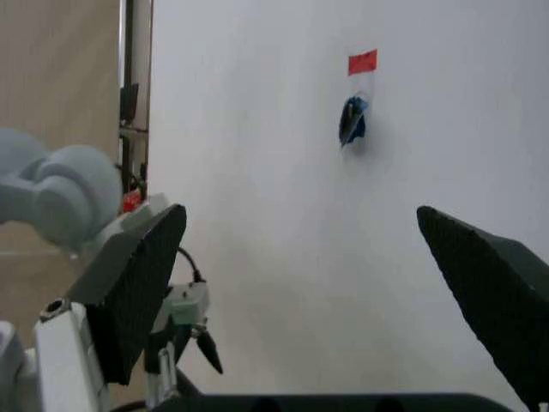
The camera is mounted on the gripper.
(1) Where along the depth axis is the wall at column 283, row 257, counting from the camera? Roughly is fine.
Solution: 59 centimetres
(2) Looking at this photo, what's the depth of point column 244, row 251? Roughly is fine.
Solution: 67 centimetres
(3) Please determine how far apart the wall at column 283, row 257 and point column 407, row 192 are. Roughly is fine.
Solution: 27 centimetres
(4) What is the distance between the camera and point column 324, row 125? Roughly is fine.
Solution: 52 centimetres
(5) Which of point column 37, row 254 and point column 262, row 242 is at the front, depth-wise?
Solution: point column 262, row 242
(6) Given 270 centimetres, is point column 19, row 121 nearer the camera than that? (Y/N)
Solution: Y
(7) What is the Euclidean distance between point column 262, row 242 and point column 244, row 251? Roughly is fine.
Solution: 6 centimetres
